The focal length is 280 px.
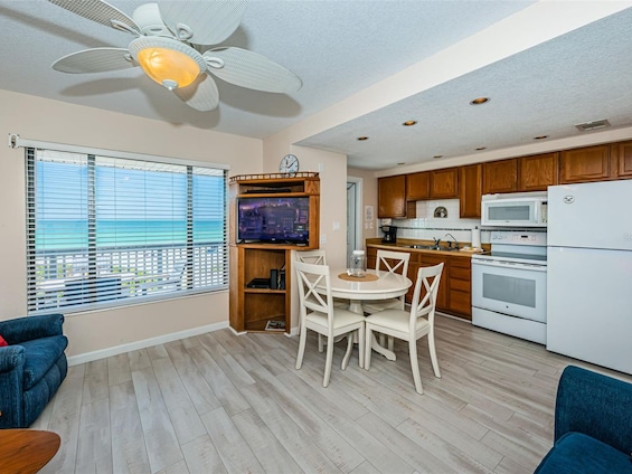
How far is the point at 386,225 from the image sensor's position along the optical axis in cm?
549

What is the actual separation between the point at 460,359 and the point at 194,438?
2454 millimetres

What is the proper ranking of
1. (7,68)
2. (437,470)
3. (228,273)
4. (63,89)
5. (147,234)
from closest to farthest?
(437,470), (7,68), (63,89), (147,234), (228,273)

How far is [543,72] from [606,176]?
2101 millimetres

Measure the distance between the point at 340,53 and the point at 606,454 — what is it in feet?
7.93

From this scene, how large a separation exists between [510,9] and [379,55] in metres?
0.72

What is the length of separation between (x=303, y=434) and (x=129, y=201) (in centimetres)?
279

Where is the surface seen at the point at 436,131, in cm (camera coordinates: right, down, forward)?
(124, -109, 298)

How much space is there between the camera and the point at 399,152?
3.90 metres

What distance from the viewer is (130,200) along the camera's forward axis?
2.97 metres

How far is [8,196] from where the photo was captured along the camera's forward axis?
2362mm

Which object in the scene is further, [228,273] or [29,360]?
[228,273]

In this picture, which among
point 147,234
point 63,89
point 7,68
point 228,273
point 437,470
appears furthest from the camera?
point 228,273

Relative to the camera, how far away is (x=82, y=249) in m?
2.72

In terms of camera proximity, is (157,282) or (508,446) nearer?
(508,446)

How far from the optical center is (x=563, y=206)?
2.98 meters

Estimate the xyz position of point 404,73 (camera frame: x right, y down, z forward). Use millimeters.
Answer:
(649, -1216, 2130)

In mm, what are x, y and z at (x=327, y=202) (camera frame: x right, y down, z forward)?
(132, -436, 3631)

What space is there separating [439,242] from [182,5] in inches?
185

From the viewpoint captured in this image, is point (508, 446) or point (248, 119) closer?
point (508, 446)

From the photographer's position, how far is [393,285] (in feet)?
8.45

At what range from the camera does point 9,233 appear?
7.79 ft

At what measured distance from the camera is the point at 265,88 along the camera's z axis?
1.61 meters
